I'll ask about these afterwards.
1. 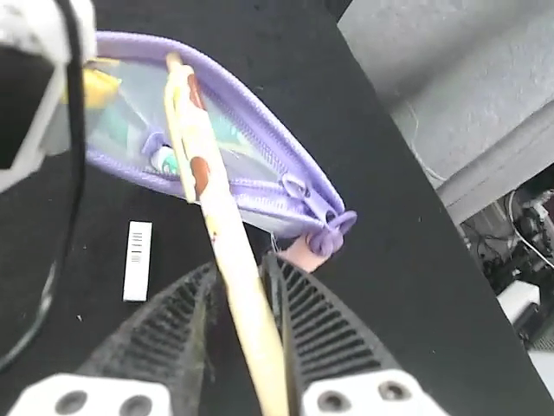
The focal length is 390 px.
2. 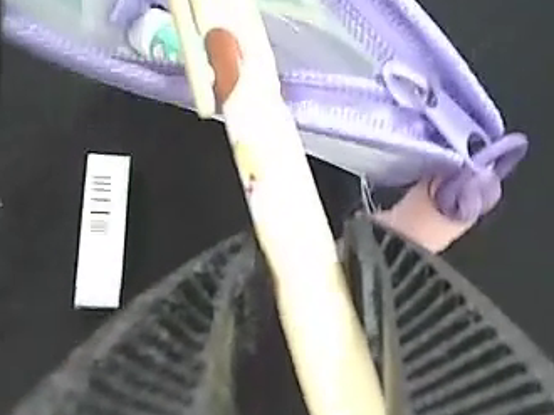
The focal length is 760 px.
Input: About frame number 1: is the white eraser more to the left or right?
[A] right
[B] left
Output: B
